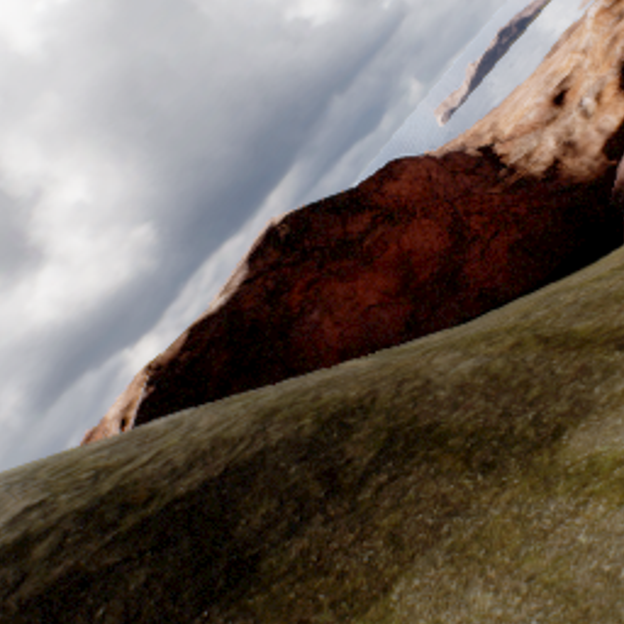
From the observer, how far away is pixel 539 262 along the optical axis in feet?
92.9

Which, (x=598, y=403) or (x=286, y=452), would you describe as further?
(x=286, y=452)

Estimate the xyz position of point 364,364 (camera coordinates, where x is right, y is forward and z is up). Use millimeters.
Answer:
(1320, 18116, -1126)

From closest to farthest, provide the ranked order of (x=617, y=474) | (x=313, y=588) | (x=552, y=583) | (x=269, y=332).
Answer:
(x=552, y=583)
(x=617, y=474)
(x=313, y=588)
(x=269, y=332)

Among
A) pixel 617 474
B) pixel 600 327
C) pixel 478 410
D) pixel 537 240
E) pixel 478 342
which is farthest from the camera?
pixel 537 240

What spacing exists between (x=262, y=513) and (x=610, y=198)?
22847mm

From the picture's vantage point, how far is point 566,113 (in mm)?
38848

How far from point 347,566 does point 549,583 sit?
10.3 feet

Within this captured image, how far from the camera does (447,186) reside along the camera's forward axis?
105ft

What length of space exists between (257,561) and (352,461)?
2.08 metres

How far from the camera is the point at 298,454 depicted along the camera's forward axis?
13.4m

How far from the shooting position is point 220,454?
47.3ft

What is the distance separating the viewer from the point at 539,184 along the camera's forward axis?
31.6 m

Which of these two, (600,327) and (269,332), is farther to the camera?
(269,332)

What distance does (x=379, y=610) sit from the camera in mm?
9655

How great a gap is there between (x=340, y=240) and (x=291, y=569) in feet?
62.2

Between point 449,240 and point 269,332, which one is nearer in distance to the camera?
point 269,332

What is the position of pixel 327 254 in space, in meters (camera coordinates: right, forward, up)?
(0.75, 28.59, 2.18)

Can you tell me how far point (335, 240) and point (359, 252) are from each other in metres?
1.01

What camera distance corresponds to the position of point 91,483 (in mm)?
15446

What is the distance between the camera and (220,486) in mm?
13390

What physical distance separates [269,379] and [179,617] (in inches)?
550

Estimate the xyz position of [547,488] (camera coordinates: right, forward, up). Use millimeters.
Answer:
(3049, 9892, -2225)
